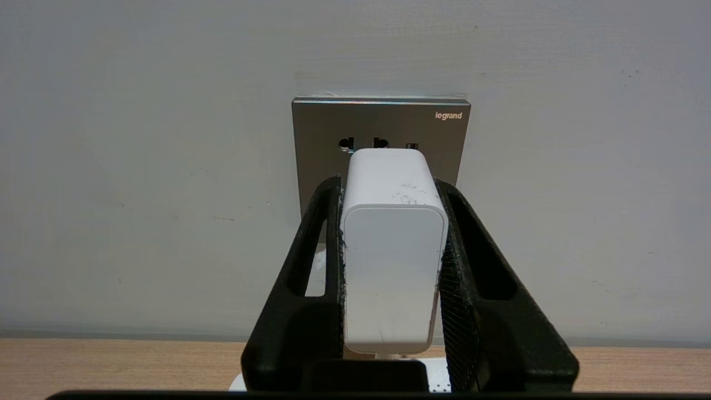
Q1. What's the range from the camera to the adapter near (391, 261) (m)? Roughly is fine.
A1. approx. 0.09 metres

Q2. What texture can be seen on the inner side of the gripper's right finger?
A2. It has a fine, ridged or cross-hatched texture.

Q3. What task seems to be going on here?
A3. The gripper seems to be plugging a charger into the wall outlet or pulling it out.

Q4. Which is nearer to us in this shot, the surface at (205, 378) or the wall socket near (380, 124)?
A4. the wall socket near (380, 124)

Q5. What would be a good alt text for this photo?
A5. A black gripper holds a white power adapter in front of a socket plate on a pale wall.

